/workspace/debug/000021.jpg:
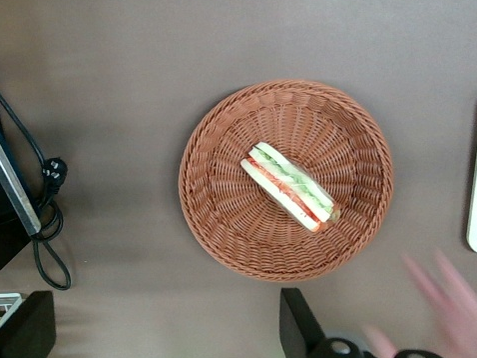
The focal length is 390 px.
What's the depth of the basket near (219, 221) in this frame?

59.5 centimeters

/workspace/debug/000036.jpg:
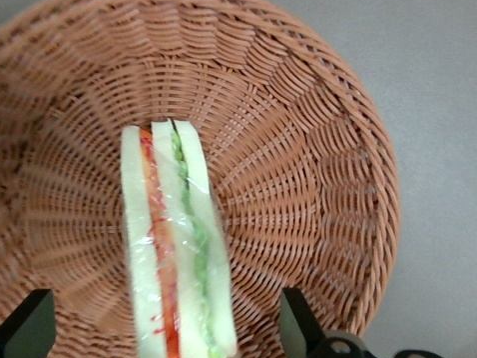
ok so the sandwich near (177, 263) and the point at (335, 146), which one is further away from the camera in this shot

The point at (335, 146)

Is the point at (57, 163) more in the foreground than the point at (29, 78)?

Nope

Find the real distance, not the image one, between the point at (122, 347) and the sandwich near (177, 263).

15.3 centimeters

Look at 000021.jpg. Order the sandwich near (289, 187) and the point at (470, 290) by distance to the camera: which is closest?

The sandwich near (289, 187)

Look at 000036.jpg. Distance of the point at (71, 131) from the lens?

25.7 centimeters

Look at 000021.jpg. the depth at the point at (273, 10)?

51.8 centimeters

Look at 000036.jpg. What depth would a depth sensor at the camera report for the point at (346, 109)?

22.6 centimeters

